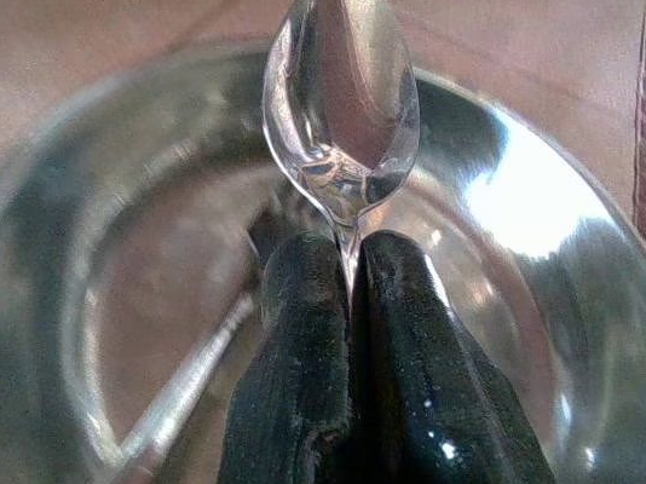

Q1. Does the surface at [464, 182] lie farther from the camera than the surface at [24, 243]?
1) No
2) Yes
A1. 2

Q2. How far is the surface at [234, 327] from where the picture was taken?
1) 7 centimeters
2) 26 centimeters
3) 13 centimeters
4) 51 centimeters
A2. 3

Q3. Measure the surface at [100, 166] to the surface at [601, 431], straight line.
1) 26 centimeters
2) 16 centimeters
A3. 2

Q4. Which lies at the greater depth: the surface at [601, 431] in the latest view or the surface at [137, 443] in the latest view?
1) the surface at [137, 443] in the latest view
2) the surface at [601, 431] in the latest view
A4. 2

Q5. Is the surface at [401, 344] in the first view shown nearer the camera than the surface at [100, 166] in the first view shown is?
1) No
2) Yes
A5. 2

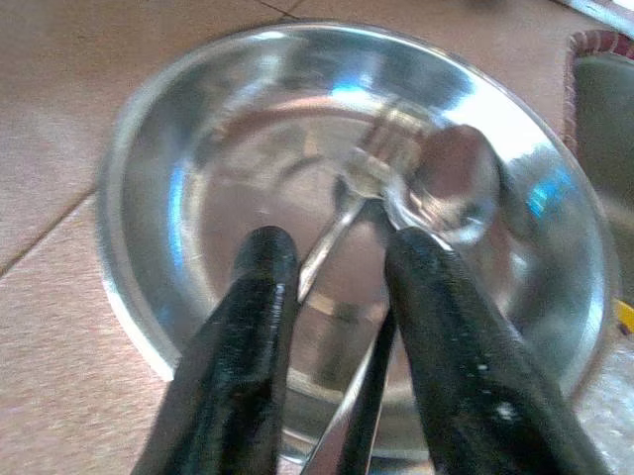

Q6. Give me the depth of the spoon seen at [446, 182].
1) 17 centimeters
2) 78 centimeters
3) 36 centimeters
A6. 1

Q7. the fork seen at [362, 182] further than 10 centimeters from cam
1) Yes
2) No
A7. 1

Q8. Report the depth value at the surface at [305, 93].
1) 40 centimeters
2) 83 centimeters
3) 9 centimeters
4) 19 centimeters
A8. 4

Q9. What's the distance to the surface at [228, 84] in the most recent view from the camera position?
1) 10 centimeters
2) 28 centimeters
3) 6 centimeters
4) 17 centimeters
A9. 4

